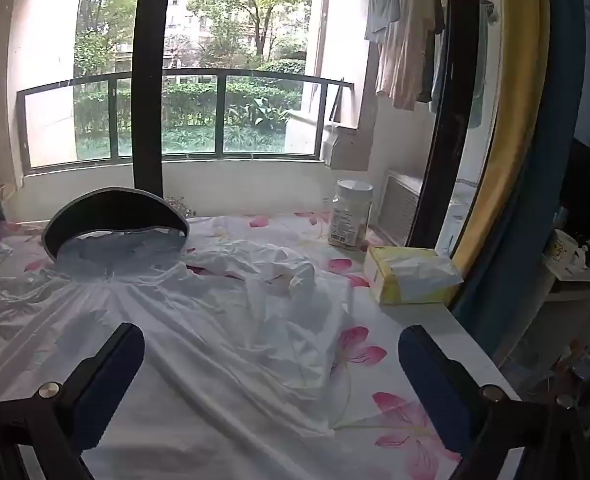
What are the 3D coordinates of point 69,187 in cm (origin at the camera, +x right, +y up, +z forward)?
(-153.8, 37.0, 160.7)

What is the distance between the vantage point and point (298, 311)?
0.375 m

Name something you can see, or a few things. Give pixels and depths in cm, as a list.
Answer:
- crumpled sleeve (288, 275): 44.6 cm
- hood (113, 216): 46.6 cm
- yellow tissue box (410, 272): 38.5 cm
- plastic jar (349, 212): 50.5 cm

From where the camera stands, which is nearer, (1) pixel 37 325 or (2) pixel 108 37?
(1) pixel 37 325

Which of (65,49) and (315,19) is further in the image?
(315,19)

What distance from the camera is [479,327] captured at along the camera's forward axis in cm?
80.0

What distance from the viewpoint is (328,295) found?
0.409 metres

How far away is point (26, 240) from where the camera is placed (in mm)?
424

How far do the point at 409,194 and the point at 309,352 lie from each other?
6.580 ft

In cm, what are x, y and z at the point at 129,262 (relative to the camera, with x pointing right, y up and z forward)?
(-26.0, -3.5, 42.0)

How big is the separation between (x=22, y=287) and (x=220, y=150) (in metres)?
1.842

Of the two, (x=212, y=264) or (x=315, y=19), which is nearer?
(x=212, y=264)

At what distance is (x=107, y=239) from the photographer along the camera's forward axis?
1.533 ft

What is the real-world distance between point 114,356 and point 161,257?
1.308 ft

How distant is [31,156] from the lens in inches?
58.46

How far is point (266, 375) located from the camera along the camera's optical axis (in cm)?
27.3

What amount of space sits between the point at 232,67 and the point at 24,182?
5.675 feet

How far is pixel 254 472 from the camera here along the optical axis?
0.186 meters
